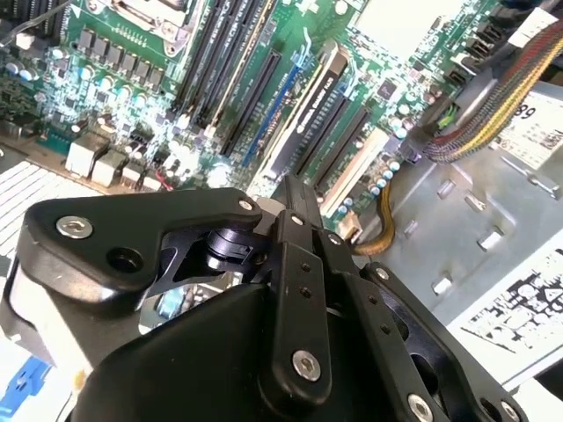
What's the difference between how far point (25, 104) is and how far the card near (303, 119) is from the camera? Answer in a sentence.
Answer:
It's 6.5 cm farther away.
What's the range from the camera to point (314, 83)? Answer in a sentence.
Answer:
It's about 19.5 cm away.
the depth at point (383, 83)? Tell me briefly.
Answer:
26.2 cm.
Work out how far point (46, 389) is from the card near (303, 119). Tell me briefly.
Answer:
Around 31.4 cm, point to point.
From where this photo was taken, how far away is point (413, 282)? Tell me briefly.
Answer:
Depth: 23.2 cm.
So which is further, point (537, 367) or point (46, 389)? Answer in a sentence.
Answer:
I think point (46, 389).
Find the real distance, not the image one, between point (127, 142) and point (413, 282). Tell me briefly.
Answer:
roughly 24.5 cm
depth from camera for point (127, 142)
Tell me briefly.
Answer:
Somewhere near 28.5 cm.
